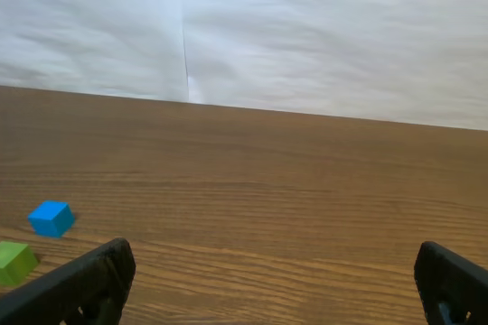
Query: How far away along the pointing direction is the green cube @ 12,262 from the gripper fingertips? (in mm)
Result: ~107 mm
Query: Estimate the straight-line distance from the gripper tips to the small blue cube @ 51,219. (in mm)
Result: ~301 mm
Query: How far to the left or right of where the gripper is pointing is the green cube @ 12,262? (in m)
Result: 0.228 m to the left
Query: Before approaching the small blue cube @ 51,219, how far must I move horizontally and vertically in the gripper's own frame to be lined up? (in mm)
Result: 228 mm to the left; 117 mm down
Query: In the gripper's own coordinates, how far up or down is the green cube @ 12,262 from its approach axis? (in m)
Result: 0.121 m down
